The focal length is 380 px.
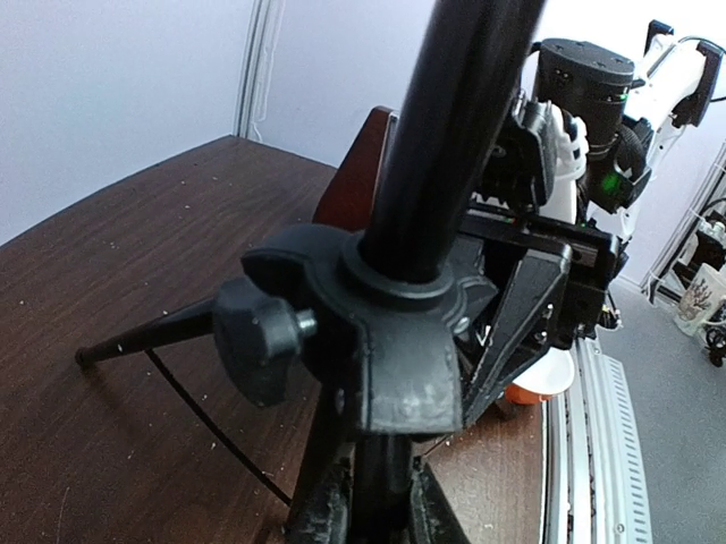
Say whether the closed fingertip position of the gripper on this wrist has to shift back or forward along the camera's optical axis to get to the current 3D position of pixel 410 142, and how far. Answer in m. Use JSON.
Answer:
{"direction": "back", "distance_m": 0.026}

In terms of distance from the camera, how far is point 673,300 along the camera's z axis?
2.408 feet

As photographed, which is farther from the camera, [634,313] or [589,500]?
[634,313]

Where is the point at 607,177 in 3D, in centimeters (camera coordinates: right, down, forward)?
(16.7, -7.5, 23.1)

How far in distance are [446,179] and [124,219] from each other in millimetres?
533

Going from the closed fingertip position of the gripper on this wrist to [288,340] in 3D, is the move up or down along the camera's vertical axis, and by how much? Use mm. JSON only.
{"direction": "up", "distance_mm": 40}

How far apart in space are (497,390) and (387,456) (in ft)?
0.326

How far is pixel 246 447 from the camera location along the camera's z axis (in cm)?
27.3

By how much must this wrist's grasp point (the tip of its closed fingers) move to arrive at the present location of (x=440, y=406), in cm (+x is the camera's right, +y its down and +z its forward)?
(1.2, -2.9, -2.4)

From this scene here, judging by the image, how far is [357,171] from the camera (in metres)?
0.458

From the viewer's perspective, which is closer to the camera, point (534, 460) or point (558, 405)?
point (534, 460)

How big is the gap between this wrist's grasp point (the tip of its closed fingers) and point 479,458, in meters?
0.267

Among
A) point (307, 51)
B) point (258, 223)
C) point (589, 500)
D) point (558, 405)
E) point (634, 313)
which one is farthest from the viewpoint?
point (307, 51)

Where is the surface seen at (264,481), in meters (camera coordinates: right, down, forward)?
(-0.081, 0.148, 0.251)

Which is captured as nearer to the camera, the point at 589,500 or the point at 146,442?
the point at 146,442

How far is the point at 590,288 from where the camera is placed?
17.5 cm

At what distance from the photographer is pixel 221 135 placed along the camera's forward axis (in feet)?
2.516

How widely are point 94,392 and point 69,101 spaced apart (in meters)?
0.411

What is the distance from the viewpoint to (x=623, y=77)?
0.150 meters

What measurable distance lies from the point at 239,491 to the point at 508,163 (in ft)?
0.893

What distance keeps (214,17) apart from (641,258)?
101.4cm

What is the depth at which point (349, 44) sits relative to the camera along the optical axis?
2.219 ft

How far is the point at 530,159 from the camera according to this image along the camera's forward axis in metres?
0.126

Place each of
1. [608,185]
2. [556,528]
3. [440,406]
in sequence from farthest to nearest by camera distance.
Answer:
[556,528] → [608,185] → [440,406]

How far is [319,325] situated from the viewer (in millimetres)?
82

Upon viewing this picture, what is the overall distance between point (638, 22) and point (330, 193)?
668 millimetres

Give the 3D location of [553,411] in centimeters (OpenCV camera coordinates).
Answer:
(20.3, 14.6, 38.3)
